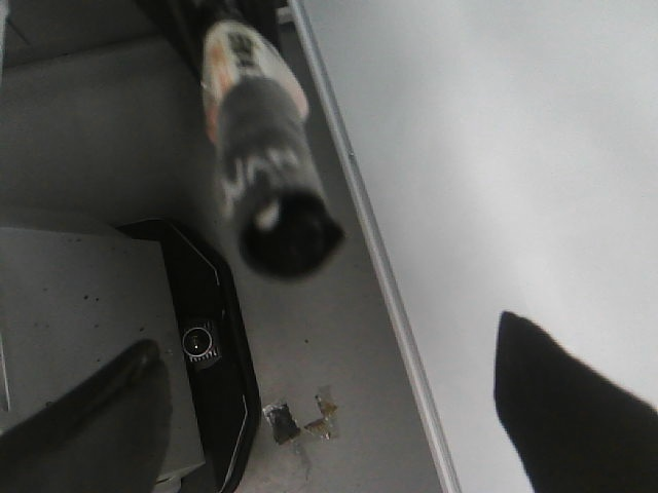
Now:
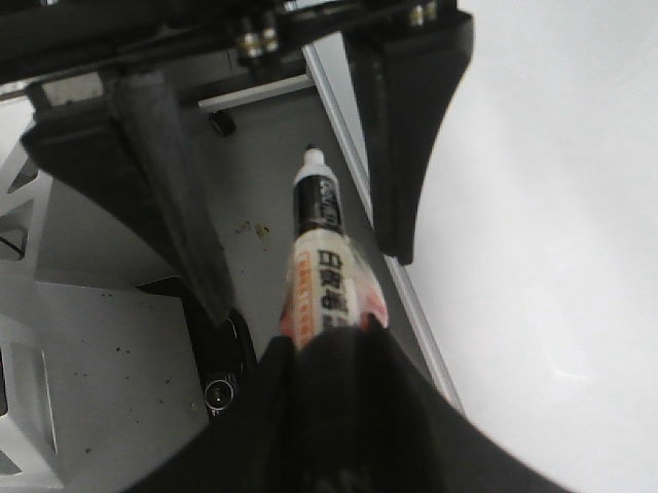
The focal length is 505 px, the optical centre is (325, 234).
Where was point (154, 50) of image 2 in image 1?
moved
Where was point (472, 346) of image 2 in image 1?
[446, 333]
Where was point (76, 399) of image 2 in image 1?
[35, 350]
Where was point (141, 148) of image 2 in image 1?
moved
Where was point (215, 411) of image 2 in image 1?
[192, 357]
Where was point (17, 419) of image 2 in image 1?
out of view
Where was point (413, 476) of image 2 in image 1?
on the gripper
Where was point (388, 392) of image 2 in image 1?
on the gripper
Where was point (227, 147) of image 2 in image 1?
hidden
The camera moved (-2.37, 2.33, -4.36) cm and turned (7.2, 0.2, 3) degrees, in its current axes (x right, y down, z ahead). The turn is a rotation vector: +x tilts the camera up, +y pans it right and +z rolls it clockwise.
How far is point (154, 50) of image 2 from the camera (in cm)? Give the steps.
Match in image 1: it moved, so can't triangulate
Estimated depth ≈ 10.6 cm
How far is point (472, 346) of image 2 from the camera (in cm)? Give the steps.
Match in image 1: (446, 333)
Lens distortion: small
With the camera's turn undone = (446, 333) rotated by (-7.2, -0.2, -3) degrees = (455, 394)
Shift in y = 394 - 346 = 48 px
Pixels from centre = 394 - 234 = 160 px
Depth = (focal length × move down - pixels from centre × move ahead) / shift = (505 × 2.33 - 160 × (-4.36)) / 48 = (1176.65 - (-697.6)) / 48 = 1874.25 / 48 = 39.0 cm
